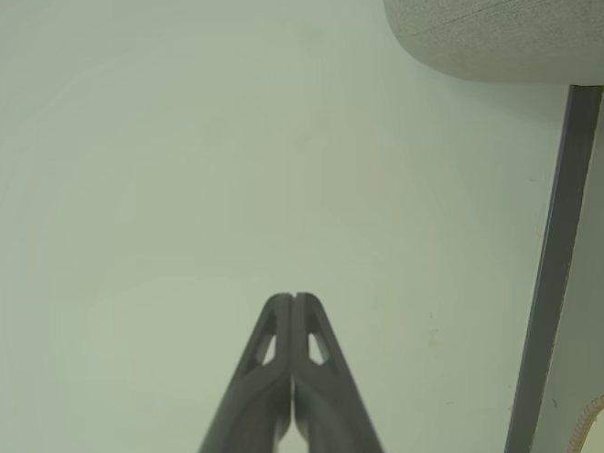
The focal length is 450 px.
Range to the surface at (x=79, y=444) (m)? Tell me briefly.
Seen from the camera, the surface at (x=79, y=444) lies at a depth of 0.659 metres.
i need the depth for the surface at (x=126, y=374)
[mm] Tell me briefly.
From the lens, the surface at (x=126, y=374) is about 638 millimetres away.
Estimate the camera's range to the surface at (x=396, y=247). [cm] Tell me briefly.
The surface at (x=396, y=247) lies at roughly 63.6 centimetres from the camera.
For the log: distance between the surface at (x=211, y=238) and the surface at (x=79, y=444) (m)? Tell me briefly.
The distance separating the surface at (x=211, y=238) and the surface at (x=79, y=444) is roughly 0.395 metres.
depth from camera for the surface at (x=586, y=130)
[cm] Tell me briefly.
Measured from the camera, the surface at (x=586, y=130) is 60.6 centimetres away.
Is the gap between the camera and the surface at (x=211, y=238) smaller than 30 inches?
Yes
